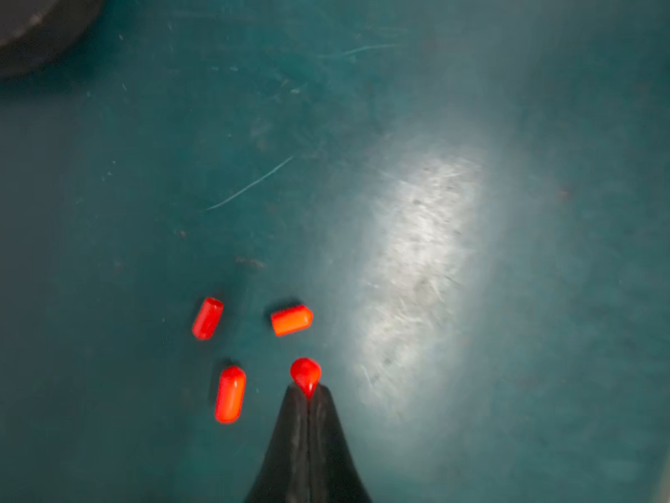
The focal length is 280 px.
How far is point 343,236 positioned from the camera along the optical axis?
0.466 feet

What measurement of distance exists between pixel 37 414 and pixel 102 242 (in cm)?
8.2

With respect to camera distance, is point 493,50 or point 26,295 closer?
point 26,295

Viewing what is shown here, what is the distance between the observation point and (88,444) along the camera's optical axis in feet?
0.416

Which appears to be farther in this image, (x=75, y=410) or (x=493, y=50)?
(x=493, y=50)

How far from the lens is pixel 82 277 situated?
4.61 inches

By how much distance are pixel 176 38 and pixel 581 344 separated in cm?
26.6

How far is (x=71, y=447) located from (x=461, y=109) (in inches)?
9.70

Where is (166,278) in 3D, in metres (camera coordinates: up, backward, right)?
(-0.012, -0.125, -0.079)

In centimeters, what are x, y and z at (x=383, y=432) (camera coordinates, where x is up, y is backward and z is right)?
(-9.5, -16.2, 2.6)

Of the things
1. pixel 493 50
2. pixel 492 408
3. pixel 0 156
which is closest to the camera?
pixel 0 156

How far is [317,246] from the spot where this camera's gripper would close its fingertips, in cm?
6.7

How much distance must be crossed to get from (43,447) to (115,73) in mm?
164

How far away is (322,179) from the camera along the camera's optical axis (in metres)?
0.136

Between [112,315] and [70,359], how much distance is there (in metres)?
0.027

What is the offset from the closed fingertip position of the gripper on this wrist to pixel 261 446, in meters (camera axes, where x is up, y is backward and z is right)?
(-0.047, -0.051, -0.031)

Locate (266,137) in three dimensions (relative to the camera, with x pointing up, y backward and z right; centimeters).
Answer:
(5.0, -12.8, -3.2)

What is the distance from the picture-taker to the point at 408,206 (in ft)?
0.485

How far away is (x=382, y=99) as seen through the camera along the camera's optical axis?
0.138 meters

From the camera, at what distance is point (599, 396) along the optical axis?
7.60 inches

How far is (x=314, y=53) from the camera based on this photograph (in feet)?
0.420

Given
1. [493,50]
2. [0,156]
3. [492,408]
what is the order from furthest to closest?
[492,408] > [493,50] > [0,156]

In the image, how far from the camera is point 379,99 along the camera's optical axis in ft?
0.452

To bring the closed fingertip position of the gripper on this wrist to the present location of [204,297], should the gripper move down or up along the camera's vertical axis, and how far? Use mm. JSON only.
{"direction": "up", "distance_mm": 28}

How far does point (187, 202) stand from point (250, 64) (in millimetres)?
65

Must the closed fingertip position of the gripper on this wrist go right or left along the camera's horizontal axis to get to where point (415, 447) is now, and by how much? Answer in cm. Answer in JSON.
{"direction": "right", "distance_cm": 5.4}
